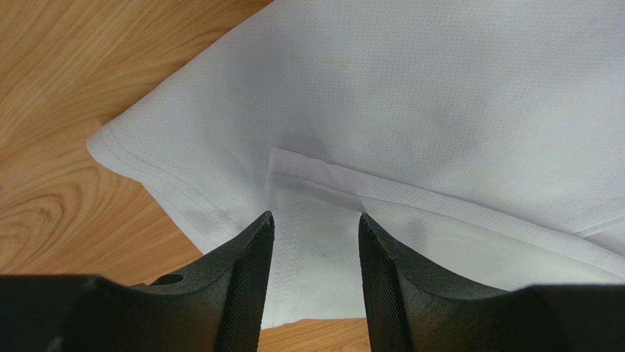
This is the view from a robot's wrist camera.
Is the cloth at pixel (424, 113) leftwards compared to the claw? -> No.
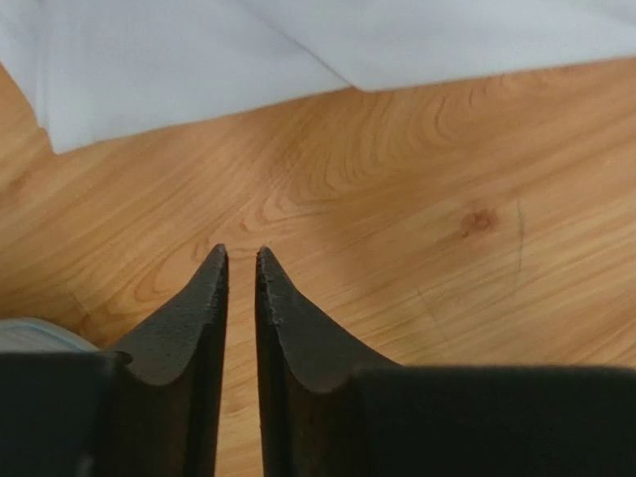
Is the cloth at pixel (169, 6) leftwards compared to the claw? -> Yes.
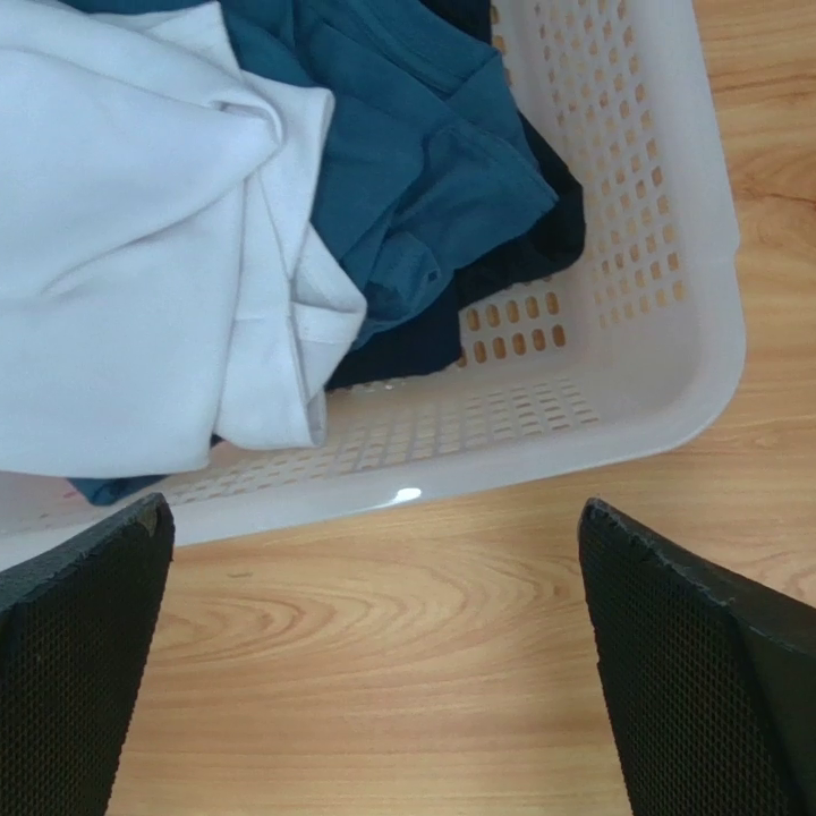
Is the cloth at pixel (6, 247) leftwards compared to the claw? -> Yes.
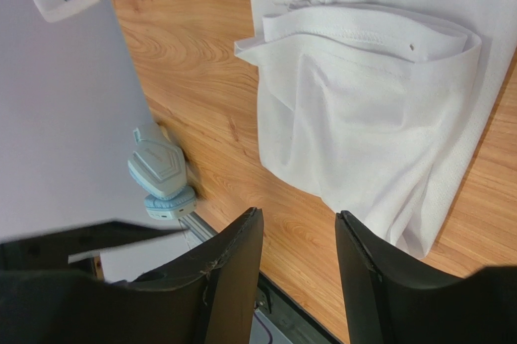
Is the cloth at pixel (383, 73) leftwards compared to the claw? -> No.
